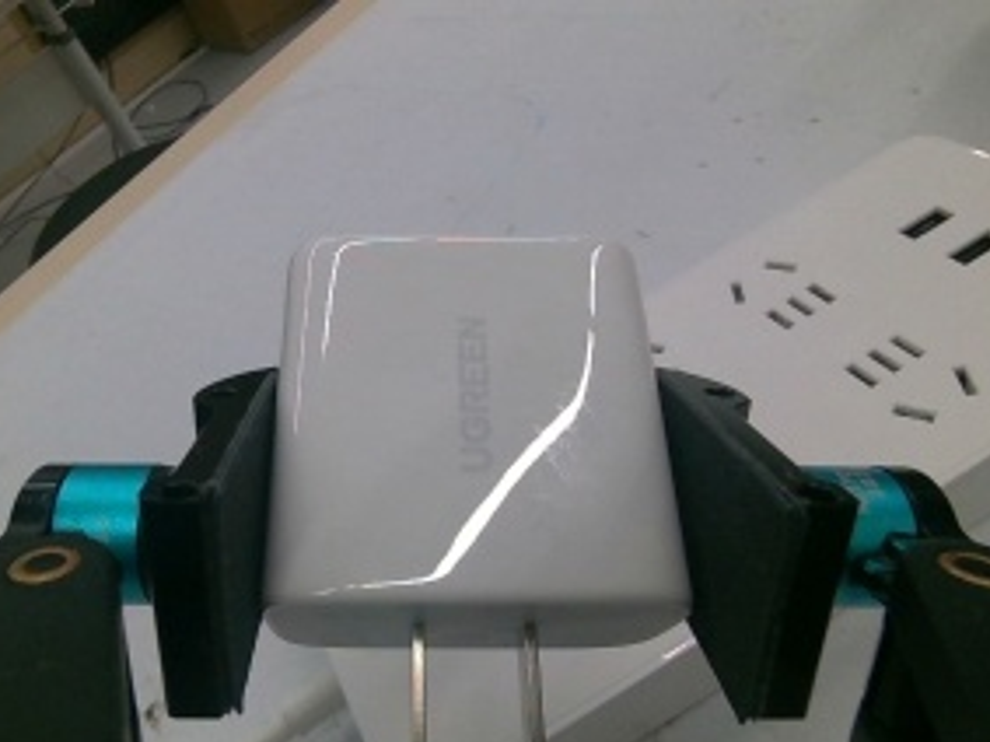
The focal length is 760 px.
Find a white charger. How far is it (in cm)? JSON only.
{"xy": [474, 516], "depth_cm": 7.6}
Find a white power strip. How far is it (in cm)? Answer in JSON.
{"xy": [911, 316], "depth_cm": 17.8}
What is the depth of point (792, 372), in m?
0.179
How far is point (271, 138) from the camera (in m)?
0.422
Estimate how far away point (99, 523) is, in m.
0.070
